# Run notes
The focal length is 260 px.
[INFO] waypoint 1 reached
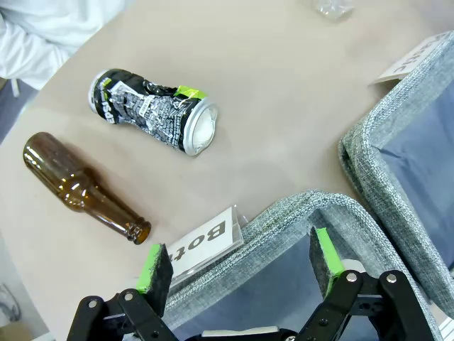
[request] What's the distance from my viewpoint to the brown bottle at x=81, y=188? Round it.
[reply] I'd say 23 centimetres.
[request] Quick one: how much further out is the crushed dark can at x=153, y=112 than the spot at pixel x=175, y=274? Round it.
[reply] The crushed dark can at x=153, y=112 is 4 centimetres farther back.
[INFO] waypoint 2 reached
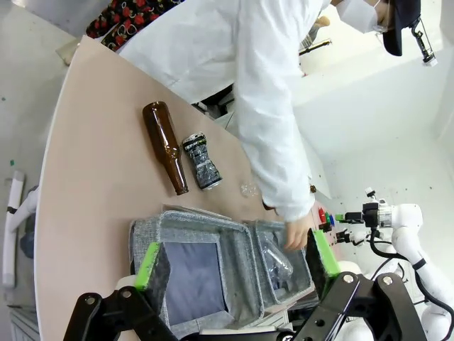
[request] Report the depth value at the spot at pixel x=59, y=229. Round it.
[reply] It's roughly 29 centimetres from the lens.
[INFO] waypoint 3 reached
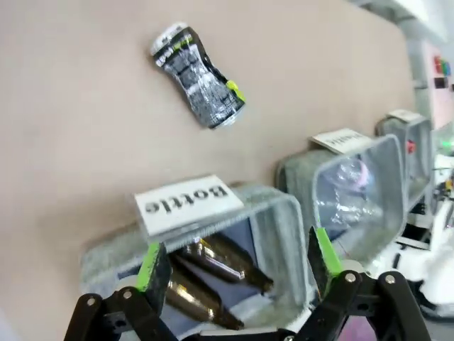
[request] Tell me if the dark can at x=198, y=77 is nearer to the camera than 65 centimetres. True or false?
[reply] true
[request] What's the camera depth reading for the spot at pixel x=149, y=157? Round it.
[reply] 30 centimetres.
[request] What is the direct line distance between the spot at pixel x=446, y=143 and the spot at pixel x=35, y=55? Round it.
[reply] It comes to 257 centimetres.
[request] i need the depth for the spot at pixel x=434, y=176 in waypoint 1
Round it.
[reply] It's about 21 centimetres away.
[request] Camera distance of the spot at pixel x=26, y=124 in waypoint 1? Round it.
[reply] Roughly 31 centimetres.
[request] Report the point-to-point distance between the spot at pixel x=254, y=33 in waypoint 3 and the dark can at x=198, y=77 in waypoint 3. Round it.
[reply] About 16 centimetres.
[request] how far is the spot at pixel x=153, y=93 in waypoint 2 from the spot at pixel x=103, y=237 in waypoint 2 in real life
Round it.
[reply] About 36 centimetres.
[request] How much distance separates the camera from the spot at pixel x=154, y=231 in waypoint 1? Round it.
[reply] I'd estimate 26 centimetres.
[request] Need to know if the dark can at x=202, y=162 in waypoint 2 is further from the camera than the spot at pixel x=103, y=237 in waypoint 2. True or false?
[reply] true
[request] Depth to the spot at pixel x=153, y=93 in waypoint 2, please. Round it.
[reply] Maybe 57 centimetres.
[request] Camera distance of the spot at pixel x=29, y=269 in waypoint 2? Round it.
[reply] Roughly 71 centimetres from the viewpoint.
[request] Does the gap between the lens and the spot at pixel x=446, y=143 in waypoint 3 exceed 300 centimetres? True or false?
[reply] false
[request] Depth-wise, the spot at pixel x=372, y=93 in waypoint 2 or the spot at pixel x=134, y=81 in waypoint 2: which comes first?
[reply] That's the spot at pixel x=134, y=81 in waypoint 2.
